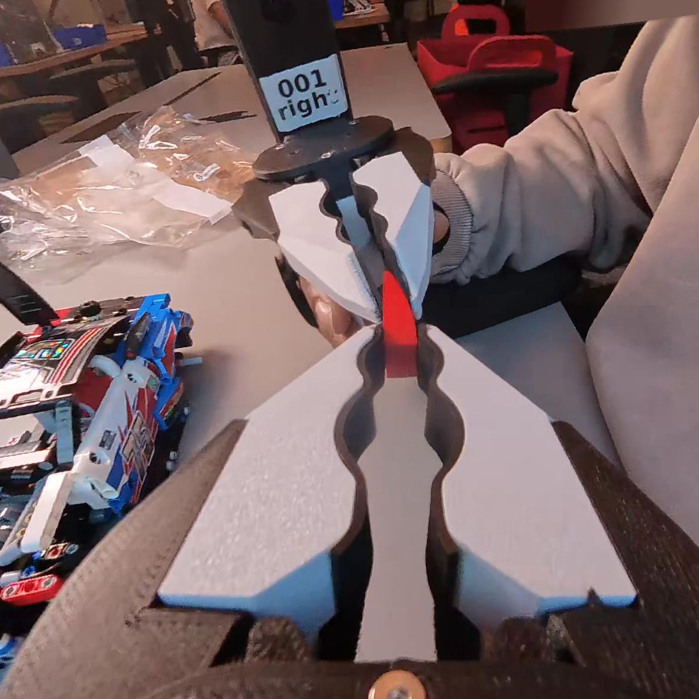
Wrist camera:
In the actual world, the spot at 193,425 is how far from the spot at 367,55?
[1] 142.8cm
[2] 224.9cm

[1] 142.8cm

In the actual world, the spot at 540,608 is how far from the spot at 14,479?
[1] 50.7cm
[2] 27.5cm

[2] 27.5cm

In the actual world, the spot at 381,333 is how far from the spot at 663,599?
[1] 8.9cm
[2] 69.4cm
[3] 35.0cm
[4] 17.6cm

[1] 8.9cm

